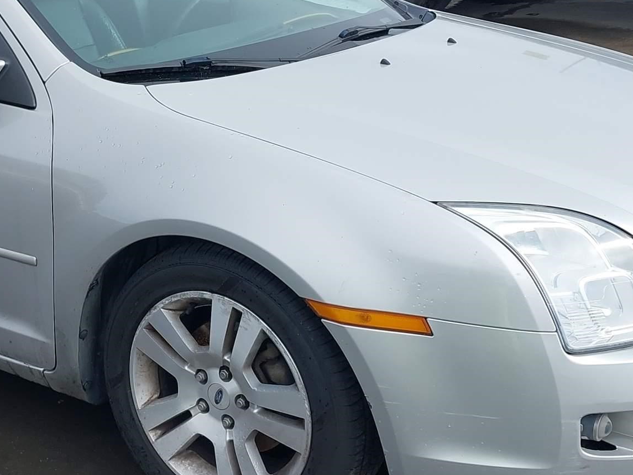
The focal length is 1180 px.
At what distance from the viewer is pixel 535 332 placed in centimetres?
259

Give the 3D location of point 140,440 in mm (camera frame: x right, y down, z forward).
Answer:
(-473, 546, 3150)

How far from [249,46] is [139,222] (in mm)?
800

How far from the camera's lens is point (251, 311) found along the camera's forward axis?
2.82 m

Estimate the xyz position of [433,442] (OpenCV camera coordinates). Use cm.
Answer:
(26, 46, 271)

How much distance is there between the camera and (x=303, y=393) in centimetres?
281

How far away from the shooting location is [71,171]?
3043 mm

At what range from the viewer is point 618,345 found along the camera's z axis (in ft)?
8.65

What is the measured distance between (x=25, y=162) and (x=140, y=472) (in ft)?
3.19

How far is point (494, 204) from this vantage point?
2678 millimetres

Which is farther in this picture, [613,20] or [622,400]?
[613,20]

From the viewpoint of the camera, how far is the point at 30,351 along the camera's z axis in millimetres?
3286

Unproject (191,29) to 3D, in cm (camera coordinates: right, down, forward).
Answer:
(-37, -63, 350)

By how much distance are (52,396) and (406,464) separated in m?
1.58

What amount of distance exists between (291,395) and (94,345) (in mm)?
661

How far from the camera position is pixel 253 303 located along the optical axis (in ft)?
9.21

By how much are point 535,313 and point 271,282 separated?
1.99ft

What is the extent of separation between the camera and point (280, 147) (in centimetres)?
283

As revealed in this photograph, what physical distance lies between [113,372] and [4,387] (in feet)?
3.22
